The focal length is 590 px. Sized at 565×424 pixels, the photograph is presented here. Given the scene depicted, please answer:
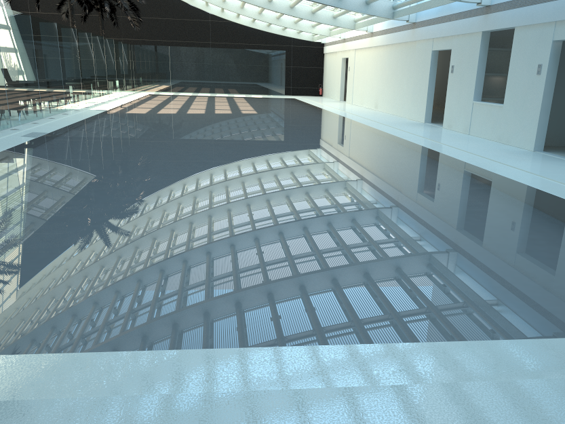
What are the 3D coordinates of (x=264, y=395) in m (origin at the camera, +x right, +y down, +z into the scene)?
(-0.09, 0.89, 2.81)

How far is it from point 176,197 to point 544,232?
14.4ft

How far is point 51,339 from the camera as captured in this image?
3493 mm

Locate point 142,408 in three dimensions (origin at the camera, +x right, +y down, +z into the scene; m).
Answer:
(-0.65, 0.91, 2.68)

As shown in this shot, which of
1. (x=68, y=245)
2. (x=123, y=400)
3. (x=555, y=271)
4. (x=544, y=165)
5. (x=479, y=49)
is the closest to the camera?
(x=123, y=400)

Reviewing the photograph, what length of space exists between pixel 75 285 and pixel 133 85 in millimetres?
35099

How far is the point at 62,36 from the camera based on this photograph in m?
20.6

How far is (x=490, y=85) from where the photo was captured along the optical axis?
59.9ft

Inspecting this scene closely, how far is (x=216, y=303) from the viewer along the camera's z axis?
13.5ft

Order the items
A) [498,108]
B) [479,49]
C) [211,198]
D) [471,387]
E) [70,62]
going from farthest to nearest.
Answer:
[70,62] > [479,49] > [498,108] > [211,198] > [471,387]

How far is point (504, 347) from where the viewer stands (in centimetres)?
347

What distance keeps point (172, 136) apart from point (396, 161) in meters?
5.70

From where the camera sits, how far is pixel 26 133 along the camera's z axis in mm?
14002

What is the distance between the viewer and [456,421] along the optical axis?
260cm

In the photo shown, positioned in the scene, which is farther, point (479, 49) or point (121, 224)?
point (479, 49)

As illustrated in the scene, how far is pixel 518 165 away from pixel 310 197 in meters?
5.20

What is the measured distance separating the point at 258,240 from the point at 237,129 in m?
11.4

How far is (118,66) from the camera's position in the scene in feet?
105

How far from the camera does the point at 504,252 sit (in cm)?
556

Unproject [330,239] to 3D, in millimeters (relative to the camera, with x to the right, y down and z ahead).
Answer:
(477, 269, 5866)

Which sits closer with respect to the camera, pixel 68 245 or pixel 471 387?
pixel 471 387

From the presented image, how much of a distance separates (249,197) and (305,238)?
2.04 m
